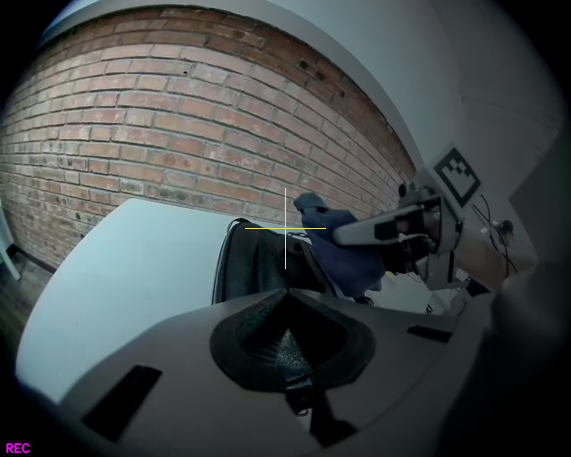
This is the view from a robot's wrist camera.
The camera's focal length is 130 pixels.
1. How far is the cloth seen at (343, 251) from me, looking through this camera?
163mm.
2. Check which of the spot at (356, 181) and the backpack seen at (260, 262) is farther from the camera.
The spot at (356, 181).
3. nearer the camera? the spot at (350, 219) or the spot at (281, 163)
The spot at (350, 219).
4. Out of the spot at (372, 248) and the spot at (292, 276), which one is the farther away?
The spot at (292, 276).
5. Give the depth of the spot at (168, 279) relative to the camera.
206mm.
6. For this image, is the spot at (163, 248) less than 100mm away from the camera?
No.
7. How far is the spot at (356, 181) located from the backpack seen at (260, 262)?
687mm.
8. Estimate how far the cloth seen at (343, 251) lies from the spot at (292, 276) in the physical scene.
80mm.
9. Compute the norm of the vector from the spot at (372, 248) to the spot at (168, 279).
358mm.
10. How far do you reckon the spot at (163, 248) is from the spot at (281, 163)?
456mm.
